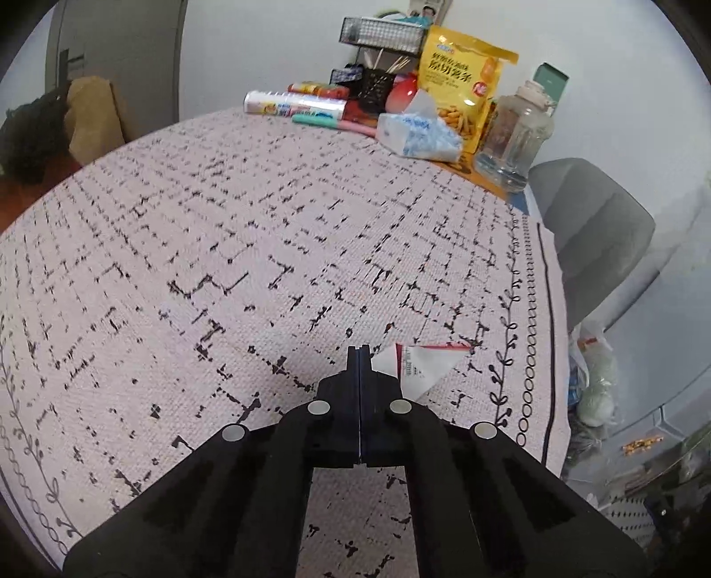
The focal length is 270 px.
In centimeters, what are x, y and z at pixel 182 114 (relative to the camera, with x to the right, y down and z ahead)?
(-109.3, -107.8, 121.4)

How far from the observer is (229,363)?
5.29 inches

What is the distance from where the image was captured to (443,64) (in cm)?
41.8

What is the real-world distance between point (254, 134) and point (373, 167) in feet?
0.639

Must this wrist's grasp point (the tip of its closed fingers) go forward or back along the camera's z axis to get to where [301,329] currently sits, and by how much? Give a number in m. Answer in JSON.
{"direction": "forward", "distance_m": 0.030}

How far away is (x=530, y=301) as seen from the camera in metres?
0.230

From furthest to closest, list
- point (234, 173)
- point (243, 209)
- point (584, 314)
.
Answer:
point (584, 314) → point (234, 173) → point (243, 209)

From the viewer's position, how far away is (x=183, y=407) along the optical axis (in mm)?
111

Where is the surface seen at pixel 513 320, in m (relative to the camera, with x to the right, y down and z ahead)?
(0.135, 0.031, 0.206)

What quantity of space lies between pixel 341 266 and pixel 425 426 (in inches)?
5.88

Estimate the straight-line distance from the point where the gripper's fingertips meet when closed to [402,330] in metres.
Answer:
0.055

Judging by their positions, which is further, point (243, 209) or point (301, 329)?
point (243, 209)

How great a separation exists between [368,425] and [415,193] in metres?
0.296

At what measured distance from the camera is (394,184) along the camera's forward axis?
317 mm

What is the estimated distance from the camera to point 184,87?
3.529ft

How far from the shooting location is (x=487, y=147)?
0.421 meters

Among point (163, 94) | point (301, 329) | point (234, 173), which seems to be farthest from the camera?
point (163, 94)

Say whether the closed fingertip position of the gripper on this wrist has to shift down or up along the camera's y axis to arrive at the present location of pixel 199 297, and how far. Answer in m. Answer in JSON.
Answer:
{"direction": "up", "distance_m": 0.027}

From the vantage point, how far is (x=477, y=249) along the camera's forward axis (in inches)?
10.38

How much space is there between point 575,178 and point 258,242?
0.855 meters

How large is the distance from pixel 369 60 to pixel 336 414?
2.775 ft

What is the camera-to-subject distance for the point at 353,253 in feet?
0.707

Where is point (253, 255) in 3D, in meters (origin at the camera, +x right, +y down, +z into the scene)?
(-0.075, -0.022, 0.191)

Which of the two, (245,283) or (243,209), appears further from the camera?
(243,209)

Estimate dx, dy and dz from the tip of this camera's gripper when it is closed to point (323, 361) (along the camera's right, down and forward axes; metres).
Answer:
(-0.018, 0.008, 0.019)

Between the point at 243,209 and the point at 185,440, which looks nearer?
the point at 185,440

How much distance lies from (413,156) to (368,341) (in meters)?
0.347
